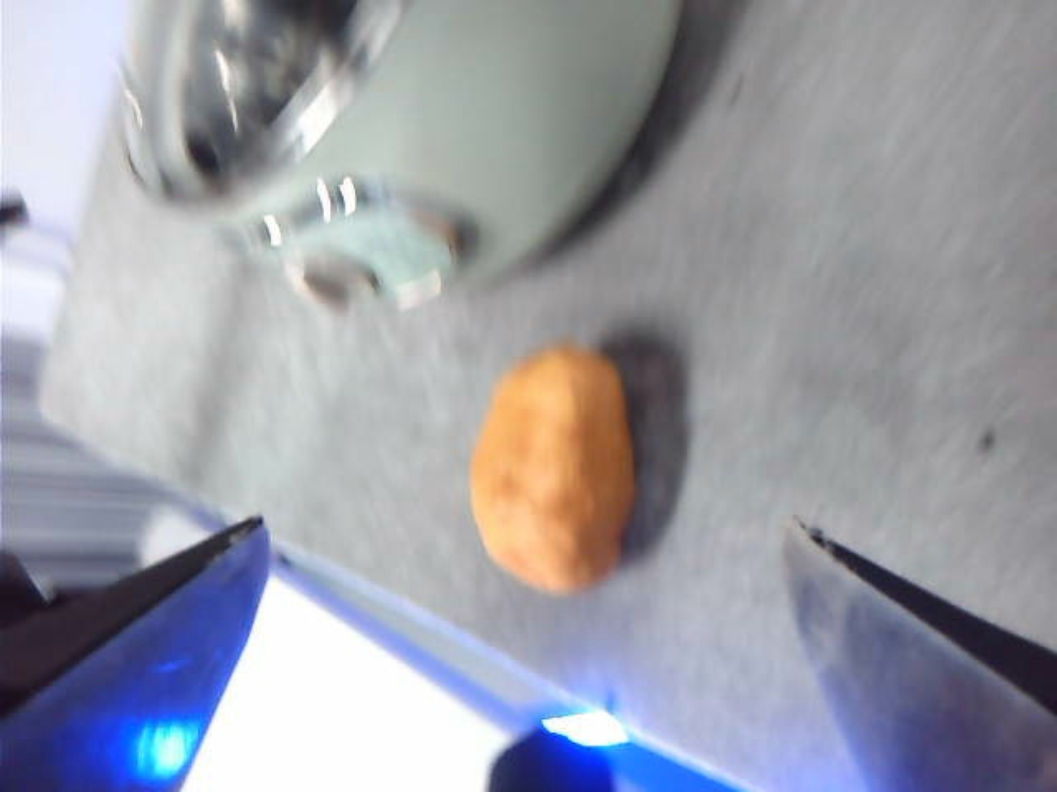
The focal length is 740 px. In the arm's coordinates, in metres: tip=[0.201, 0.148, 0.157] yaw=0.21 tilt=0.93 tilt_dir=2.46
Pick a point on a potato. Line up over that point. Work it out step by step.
Potato: pixel (552, 469)
Spot straight below the gripper: (836, 581)
Gap right in the picture: about -0.079 m
Gap up in the picture: about 0.038 m
Picture right, in the arm's axes = (cos(yaw), sin(yaw)) = (cos(0.21), sin(0.21)) = (0.978, 0.208)
Picture up, in the arm's axes = (-sin(yaw), cos(yaw)) = (-0.208, 0.978)
Move = gap right * picture right + gap up * picture up = -0.079 * (0.978, 0.208) + 0.038 * (-0.208, 0.978) = (-0.085, 0.021) m
New position = tip + move = (0.201, 0.148) + (-0.085, 0.021) = (0.116, 0.169) m
Distance to move = sqrt((-0.085)^2 + 0.021^2) = 0.088 m
Lined up before moving (within 0.02 m)? 0.088 >= 0.02, so no
